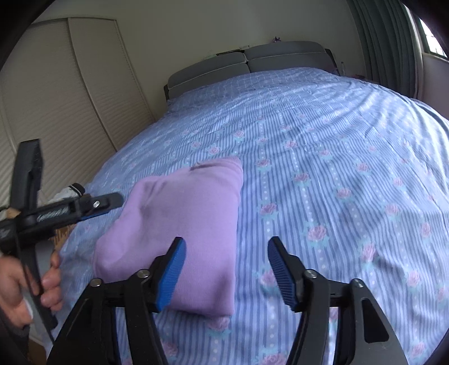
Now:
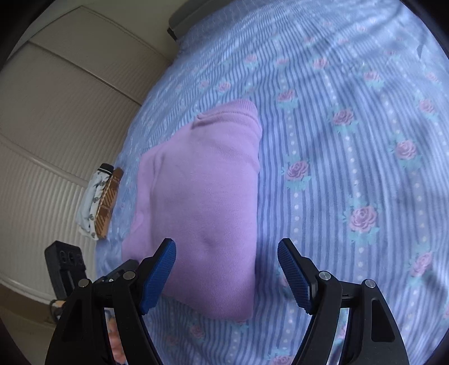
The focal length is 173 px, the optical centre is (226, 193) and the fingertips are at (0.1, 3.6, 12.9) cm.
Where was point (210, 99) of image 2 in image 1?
[201, 157]
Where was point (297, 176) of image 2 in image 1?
[268, 212]
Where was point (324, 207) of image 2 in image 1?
[289, 229]
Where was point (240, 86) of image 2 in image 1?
[227, 152]
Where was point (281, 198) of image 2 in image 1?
[256, 225]
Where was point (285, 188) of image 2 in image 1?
[259, 218]
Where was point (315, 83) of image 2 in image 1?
[284, 156]
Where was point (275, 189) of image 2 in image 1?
[252, 220]
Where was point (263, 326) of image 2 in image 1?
[246, 327]
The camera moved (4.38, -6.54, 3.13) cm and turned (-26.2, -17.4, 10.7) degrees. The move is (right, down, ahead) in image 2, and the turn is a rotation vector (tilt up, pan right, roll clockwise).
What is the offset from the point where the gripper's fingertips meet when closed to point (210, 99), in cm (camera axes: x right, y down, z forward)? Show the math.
Match in image 1: (201, 157)
Lens distortion: too large to triangulate
Depth ~ 24.7 cm
Right of the camera ~ -2.6 cm
Down from the camera ~ -15.0 cm
From the fingertips = (right, down, depth) - fingertips = (-2.6, -15.0, 24.7) - (0.1, 3.6, 12.9) = (-2.7, -18.6, 11.8) cm
Between the fingers? no
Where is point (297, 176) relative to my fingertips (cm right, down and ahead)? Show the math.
Match in image 1: (268, 212)
Lens distortion: small
Without the rotation = (268, 212) rotated by (26.2, 17.4, -10.7) degrees = (332, 111)
Shift in y = 111 - 176 = -65 px
Pixels from centre = 111 - 193 = -82 px
Depth = (focal length * move down - pixels from centre * move ahead) / shift = (173 * (-6.54) - (-82) * 3.13) / (-65) = (-1131.42 - (-256.66)) / (-65) = -874.76 / (-65) = 13.5 cm
Right of the camera ~ 5.8 cm
Down from the camera ~ -1.4 cm
From the fingertips = (right, down, depth) - fingertips = (5.8, -1.4, 13.5) - (0.1, 3.6, 12.9) = (5.7, -5.0, 0.6) cm
Between the fingers? no
